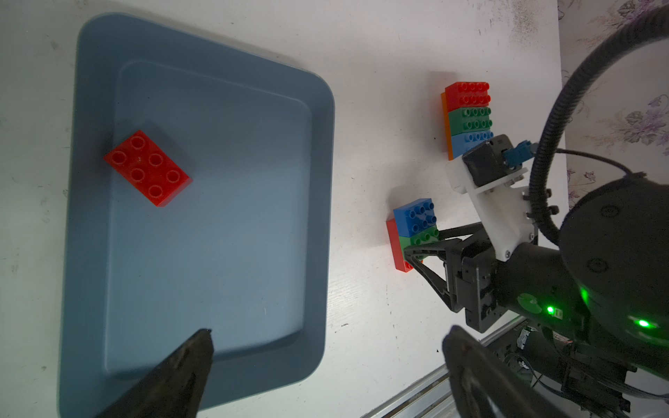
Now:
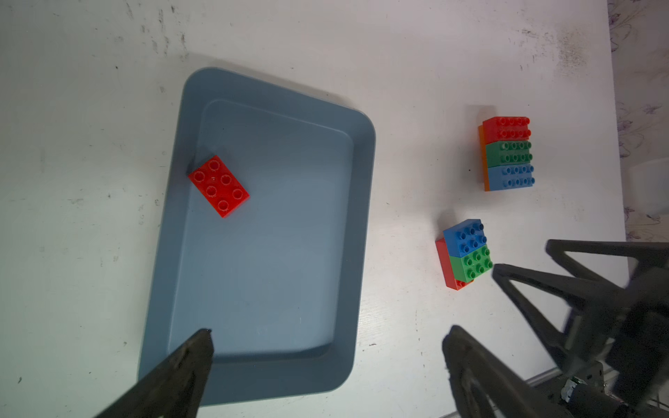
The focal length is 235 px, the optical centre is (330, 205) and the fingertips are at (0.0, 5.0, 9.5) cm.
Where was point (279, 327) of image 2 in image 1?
[241, 321]
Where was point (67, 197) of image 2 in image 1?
out of view
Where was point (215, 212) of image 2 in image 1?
[146, 200]
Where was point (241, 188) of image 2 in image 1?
[178, 169]
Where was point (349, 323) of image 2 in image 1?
[318, 309]
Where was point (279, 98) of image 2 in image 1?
[217, 58]
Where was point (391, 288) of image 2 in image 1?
[361, 266]
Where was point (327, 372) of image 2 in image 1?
[298, 360]
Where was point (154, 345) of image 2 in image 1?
[80, 364]
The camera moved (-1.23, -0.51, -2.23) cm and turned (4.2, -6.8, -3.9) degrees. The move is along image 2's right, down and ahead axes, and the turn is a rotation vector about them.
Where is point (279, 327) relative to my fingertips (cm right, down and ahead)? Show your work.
Same point in image 1: (241, 321)
Lens distortion: small
Corrected for the turn = (241, 321) rotated by (-4.2, 6.8, 3.9) degrees = (261, 333)
Parallax in x = 261 - 279 = -18 px
Pixels from centre = 261 - 330 = -69 px
Depth = (focal length * move right - pixels from centre * move ahead) / parallax = (235 * (-1.23) - (-69) * (-2.23)) / (-18) = (-289.05 - 153.87) / (-18) = -442.92 / (-18) = 24.6 cm
Right of the camera ≈ -5.4 cm
Down from the camera ≈ 12.0 cm
From the fingertips = (right, down, depth) - fingertips = (-5.4, 12.0, 24.6) - (0.0, 5.0, 9.5) = (-5.4, 7.0, 15.1) cm
If I closed now, would that point be between the fingertips? no
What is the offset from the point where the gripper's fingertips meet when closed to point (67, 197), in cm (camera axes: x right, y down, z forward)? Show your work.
Same point in image 1: out of view, so can't triangulate
Depth ≈ 20.1 cm
Right of the camera ≈ -22.7 cm
Down from the camera ≈ -0.7 cm
From the fingertips = (right, down, depth) - fingertips = (-22.7, -0.7, 20.1) - (0.0, 5.0, 9.5) = (-22.7, -5.7, 10.6) cm
If I closed now, would that point be between the fingertips? no
